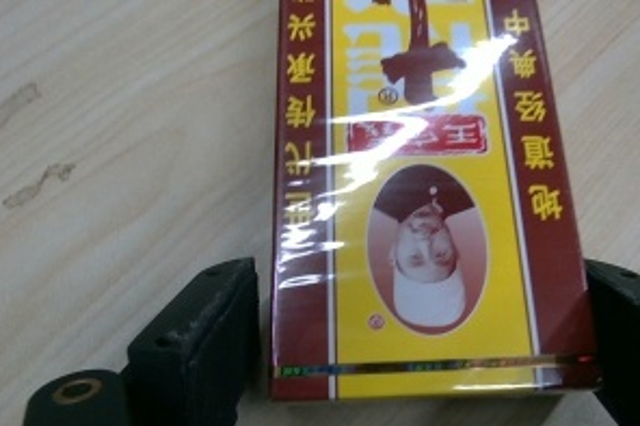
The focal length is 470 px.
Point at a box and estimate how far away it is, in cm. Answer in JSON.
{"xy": [431, 297], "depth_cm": 8.2}
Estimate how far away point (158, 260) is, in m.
0.114
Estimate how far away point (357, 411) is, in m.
0.105
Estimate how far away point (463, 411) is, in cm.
10.5
